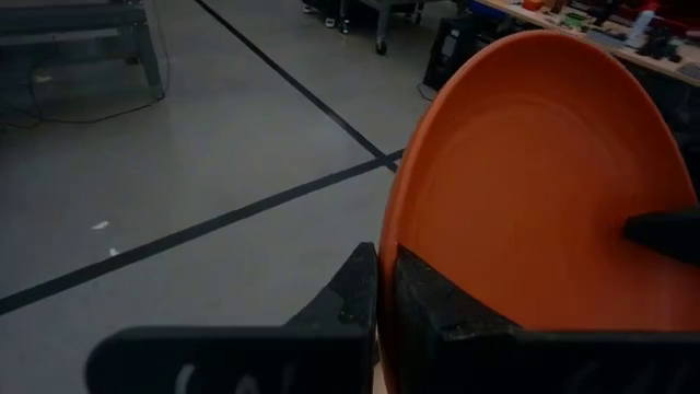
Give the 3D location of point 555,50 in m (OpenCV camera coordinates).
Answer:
(0.088, -0.065, 0.152)

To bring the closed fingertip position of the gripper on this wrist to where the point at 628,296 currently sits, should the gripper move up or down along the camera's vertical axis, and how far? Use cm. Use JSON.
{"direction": "down", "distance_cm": 2.9}

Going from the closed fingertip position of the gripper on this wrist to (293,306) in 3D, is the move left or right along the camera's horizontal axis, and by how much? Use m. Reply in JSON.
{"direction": "left", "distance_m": 0.241}

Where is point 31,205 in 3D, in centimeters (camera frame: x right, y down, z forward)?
(-142.3, 2.0, 155.4)

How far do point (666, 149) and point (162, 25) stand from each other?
3858mm

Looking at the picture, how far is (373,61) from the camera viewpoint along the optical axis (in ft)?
10.91

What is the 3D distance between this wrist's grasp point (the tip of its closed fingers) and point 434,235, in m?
0.03

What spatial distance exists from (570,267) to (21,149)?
2433 millimetres

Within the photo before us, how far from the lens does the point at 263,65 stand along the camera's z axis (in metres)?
2.91

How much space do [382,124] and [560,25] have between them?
138.1 centimetres

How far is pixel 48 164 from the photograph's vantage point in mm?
1743

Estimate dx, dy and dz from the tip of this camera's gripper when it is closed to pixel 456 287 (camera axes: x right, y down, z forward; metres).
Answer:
(0.012, -0.001, -0.034)

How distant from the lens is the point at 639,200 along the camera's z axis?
18.2cm

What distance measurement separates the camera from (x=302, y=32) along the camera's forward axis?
11.777ft

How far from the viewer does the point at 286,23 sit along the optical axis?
3722 millimetres

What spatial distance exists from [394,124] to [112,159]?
1.75 m

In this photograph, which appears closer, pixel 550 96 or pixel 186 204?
pixel 550 96

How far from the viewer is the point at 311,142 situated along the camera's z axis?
7.301ft

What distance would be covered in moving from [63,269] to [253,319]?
0.77 m

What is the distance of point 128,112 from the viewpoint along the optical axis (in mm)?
2163

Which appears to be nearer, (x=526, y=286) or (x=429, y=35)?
(x=526, y=286)

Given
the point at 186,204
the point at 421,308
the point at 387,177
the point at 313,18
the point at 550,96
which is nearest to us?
the point at 421,308

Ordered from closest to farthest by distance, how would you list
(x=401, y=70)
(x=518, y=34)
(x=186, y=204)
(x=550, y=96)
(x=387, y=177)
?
(x=518, y=34), (x=550, y=96), (x=186, y=204), (x=387, y=177), (x=401, y=70)

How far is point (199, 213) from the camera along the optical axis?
1.67 metres

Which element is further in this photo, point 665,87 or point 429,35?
point 429,35

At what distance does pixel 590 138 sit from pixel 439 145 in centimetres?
9.4

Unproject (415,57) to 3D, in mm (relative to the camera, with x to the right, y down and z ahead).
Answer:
(633, -1442, 3557)
